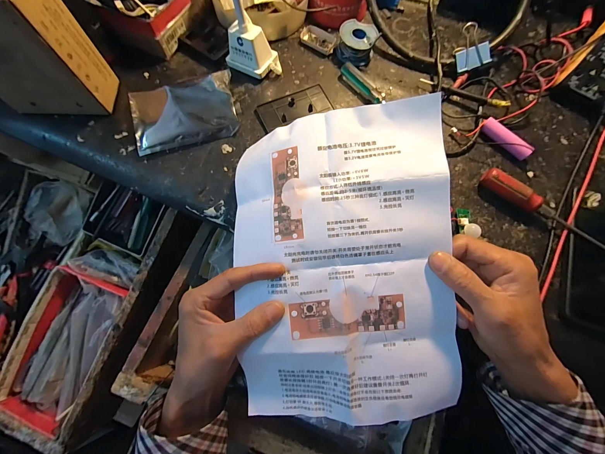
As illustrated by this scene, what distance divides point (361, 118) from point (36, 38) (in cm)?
30.5

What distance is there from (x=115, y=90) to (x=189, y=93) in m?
0.10

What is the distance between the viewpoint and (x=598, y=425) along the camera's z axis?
22.9 centimetres

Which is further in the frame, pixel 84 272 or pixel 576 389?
pixel 84 272

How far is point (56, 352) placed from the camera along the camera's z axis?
390 mm

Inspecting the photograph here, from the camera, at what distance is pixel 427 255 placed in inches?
9.47

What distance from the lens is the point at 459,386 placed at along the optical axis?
9.68 inches

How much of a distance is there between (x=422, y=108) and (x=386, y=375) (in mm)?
247

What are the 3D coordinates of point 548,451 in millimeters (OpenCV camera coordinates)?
(228, 208, 246)

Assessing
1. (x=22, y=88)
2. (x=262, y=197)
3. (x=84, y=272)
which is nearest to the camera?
(x=262, y=197)

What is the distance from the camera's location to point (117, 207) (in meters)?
0.41

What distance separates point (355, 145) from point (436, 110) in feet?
0.25

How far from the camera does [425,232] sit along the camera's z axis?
241 mm

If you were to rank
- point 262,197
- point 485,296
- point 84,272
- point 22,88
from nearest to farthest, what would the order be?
point 485,296, point 262,197, point 22,88, point 84,272

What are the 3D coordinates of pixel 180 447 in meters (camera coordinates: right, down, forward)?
(-0.107, 0.195, 0.235)

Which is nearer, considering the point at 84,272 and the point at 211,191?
the point at 211,191

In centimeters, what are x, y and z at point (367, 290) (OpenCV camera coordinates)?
(5.9, 5.8, 24.3)

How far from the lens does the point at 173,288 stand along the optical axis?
0.35 m

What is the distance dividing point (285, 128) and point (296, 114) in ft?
0.29

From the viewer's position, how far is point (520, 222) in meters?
0.32

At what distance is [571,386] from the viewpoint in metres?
0.23

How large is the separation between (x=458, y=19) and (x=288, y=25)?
272 millimetres

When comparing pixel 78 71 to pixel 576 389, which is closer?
pixel 576 389
